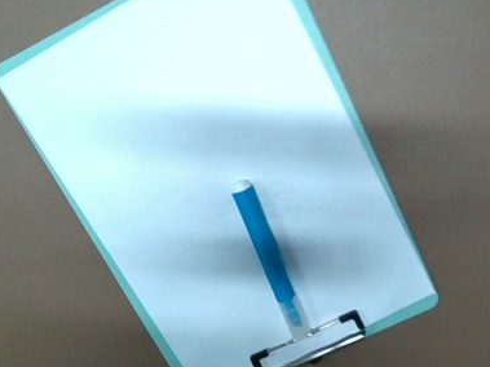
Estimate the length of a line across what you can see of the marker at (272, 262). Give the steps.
Actual size ≈ 13.6 cm
Edges: (239, 181), (303, 336)
Apparent size = sqrt((303 - 239)^2 + (336 - 181)^2) = 168 px
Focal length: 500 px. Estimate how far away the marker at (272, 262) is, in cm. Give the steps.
Depth = focal length * actual size / apparent size = 500 * 13.6 / 168 = 40.5 cm
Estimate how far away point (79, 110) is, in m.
0.361
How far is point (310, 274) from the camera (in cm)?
39.2
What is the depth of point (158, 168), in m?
0.371
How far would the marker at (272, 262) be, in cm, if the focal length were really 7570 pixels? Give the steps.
Depth = focal length * actual size / apparent size = 7570 * 13.6 / 168 = 612.8 cm
